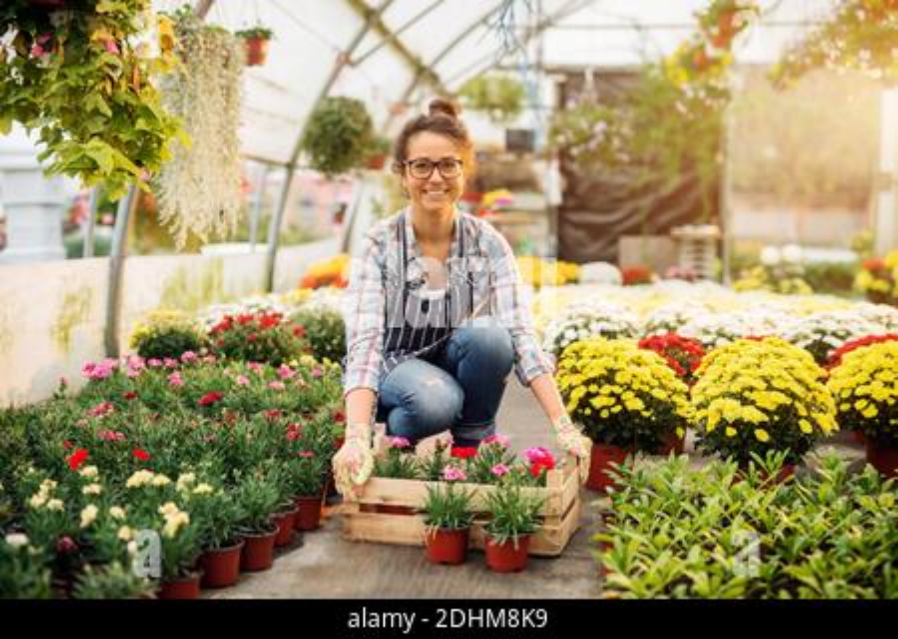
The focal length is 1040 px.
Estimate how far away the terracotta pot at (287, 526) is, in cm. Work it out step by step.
Endpoints: (286, 508), (284, 547)
Physical span ~ 11.2 cm
Span in the image = sqrt((286 - 284)**2 + (547 - 508)**2) = 39 px
Depth = focal length * physical span / span in the image = 1040 * 11.2 / 39 = 298.7 cm
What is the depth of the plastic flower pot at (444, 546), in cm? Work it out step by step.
Endpoints: (424, 546), (468, 546)
Physical span ~ 11.6 cm
Span in the image = 468 - 424 = 44 px
Depth = focal length * physical span / span in the image = 1040 * 11.6 / 44 = 274.2 cm
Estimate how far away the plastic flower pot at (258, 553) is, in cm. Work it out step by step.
Endpoints: (259, 532), (259, 571)
Physical span ~ 10.3 cm
Span in the image = 571 - 532 = 39 px
Depth = focal length * physical span / span in the image = 1040 * 10.3 / 39 = 274.7 cm
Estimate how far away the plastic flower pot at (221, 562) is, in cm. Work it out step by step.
Endpoints: (221, 547), (221, 588)
Physical span ~ 10.3 cm
Span in the image = 588 - 547 = 41 px
Depth = focal length * physical span / span in the image = 1040 * 10.3 / 41 = 261.3 cm
